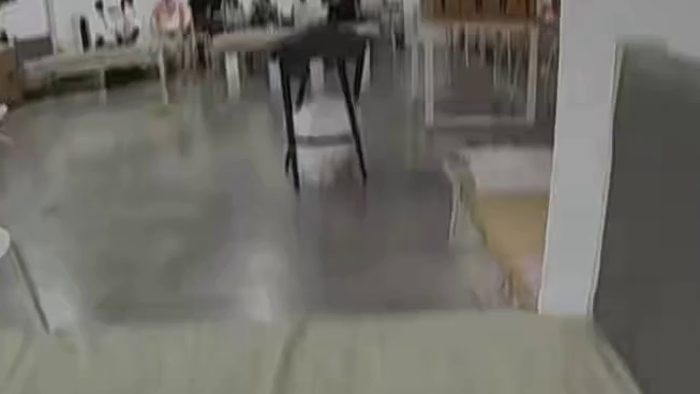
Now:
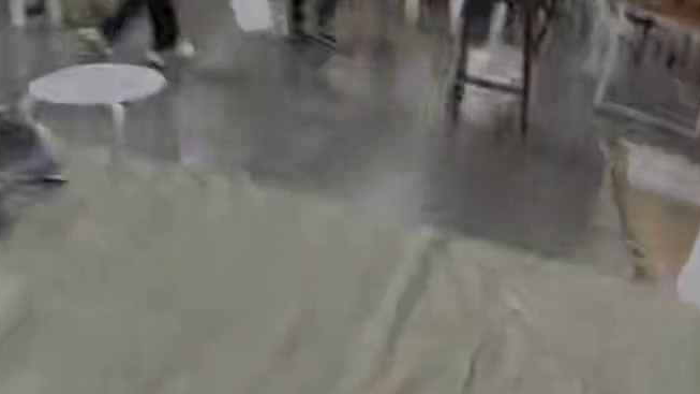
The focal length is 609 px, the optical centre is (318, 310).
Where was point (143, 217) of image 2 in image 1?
[18, 393]
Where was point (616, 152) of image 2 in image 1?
[459, 165]
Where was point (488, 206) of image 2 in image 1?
[350, 258]
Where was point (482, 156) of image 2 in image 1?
[332, 209]
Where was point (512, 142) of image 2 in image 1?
[358, 187]
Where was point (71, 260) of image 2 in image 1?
out of view
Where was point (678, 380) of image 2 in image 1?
out of view
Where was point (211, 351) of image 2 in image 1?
out of view
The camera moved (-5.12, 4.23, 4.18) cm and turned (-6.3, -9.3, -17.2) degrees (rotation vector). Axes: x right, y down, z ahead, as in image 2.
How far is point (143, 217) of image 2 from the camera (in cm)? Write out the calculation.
Match in image 1: (18, 393)
Lens distortion: too large to triangulate
Estimated depth ≈ 76.8 cm
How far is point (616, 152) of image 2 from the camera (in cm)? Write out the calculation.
Match in image 1: (459, 165)
Lens distortion: too large to triangulate
Estimated depth ≈ 293.5 cm
